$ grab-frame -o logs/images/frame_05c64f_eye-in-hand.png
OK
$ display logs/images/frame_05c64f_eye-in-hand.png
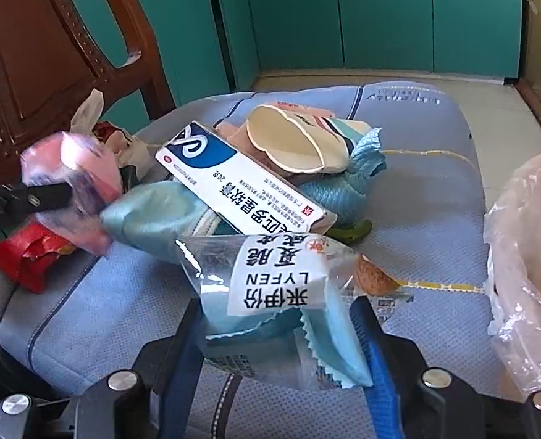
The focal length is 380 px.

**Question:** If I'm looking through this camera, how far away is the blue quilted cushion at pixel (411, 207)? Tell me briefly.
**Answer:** Depth: 27.6 cm.

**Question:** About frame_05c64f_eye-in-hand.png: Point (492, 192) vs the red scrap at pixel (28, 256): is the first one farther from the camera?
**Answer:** yep

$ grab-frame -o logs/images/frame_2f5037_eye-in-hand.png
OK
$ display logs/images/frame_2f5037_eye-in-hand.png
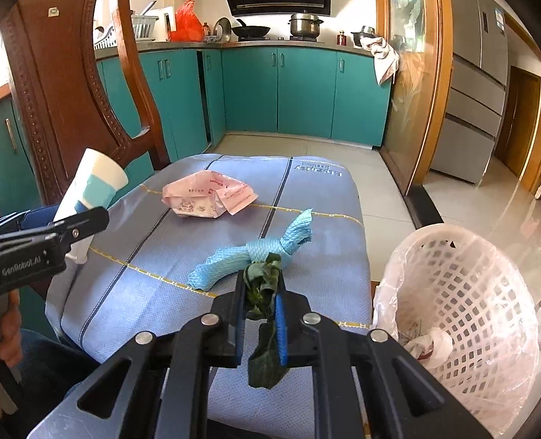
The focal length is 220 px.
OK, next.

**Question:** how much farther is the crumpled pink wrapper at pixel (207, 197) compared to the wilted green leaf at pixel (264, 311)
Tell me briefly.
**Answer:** 18.9 cm farther.

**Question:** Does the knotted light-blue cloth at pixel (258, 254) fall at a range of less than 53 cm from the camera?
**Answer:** yep

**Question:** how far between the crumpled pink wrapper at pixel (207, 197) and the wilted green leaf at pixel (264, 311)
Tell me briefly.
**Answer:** roughly 22.2 cm

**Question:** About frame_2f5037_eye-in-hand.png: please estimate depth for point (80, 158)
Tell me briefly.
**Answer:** Around 22.9 cm.

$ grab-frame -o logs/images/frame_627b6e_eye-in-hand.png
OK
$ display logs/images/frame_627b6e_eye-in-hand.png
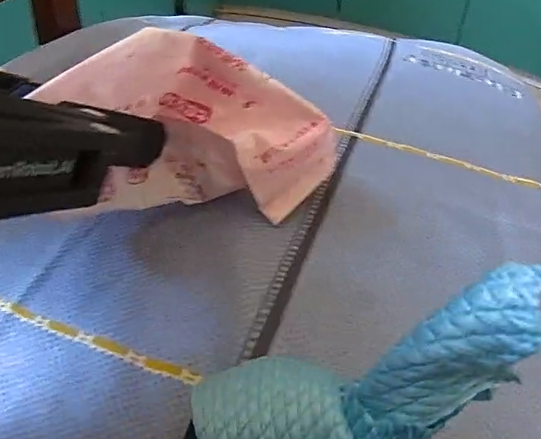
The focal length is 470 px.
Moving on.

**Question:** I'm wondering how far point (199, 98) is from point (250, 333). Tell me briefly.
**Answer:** 8.3 cm or so.

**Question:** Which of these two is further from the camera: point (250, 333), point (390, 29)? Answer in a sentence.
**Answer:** It's point (390, 29).

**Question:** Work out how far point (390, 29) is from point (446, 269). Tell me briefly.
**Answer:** Around 155.2 cm.

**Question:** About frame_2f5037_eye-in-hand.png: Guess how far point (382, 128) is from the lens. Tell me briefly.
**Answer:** 144.5 cm or so.

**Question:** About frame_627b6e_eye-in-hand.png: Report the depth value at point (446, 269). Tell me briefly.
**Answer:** About 17.0 cm from the camera.

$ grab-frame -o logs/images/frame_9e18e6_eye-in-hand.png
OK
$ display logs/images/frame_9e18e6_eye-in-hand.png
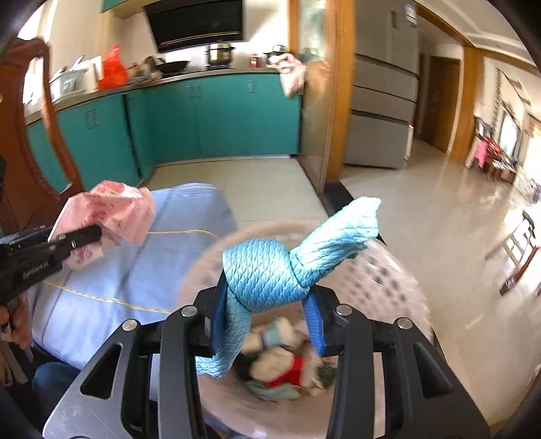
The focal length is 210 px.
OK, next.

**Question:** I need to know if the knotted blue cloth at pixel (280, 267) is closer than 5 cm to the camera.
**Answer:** nope

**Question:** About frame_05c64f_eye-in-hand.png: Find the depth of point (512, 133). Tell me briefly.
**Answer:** 114.3 cm from the camera.

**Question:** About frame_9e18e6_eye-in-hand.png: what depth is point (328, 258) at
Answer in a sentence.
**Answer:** It's about 9.2 cm away.

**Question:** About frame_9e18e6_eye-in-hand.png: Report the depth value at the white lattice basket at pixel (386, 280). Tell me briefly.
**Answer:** Close to 25.2 cm.

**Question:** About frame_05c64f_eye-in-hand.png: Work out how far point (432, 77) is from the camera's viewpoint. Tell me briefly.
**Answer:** About 155.4 cm from the camera.

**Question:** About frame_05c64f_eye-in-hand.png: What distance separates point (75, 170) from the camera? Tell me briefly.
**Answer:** 21.3 cm.

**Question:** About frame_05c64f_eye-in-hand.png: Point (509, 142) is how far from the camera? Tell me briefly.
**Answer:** Maybe 110.2 cm.

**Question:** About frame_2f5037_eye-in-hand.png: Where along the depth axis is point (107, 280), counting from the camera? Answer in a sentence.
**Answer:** That's 22.0 cm.

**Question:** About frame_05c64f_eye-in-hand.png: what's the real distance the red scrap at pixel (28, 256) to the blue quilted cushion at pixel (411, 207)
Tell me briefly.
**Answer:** About 30.7 cm, straight-line.

